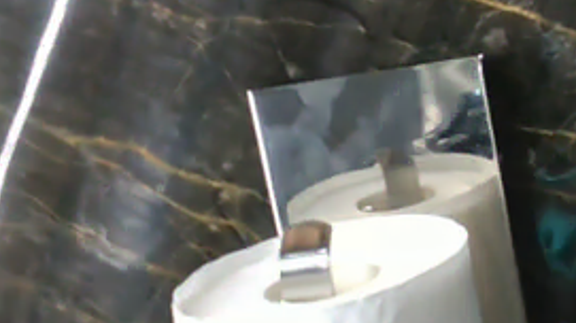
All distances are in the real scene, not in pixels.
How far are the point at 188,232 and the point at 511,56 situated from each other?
16.5 cm

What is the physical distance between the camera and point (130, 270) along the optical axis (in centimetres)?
44.5

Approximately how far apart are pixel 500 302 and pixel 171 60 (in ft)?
0.56

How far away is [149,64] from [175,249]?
0.08m

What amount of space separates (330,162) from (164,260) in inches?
3.97

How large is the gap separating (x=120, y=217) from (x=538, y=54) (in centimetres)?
20.6

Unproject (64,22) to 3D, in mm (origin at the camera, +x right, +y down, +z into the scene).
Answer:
(-95, -60, 430)

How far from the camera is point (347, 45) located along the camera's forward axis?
1.207ft

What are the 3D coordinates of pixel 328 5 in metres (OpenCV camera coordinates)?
(0.015, -0.060, 0.368)

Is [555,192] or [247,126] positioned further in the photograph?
[247,126]

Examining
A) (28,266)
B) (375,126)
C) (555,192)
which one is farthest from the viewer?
(28,266)

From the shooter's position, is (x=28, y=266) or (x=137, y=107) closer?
(x=137, y=107)

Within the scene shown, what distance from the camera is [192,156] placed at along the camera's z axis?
41.5cm

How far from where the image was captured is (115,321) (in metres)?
0.46

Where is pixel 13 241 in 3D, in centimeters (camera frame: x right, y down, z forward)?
(-12.8, 3.8, 47.5)

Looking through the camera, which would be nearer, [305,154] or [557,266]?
[557,266]

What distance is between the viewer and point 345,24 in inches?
14.43

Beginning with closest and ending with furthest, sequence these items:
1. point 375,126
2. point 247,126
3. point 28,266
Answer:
point 375,126, point 247,126, point 28,266

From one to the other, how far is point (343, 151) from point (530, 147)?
74 millimetres

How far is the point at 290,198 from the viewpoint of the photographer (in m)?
0.39

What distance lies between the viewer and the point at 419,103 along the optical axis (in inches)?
13.93

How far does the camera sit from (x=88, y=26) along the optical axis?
42.5 centimetres

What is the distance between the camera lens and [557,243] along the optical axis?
345mm
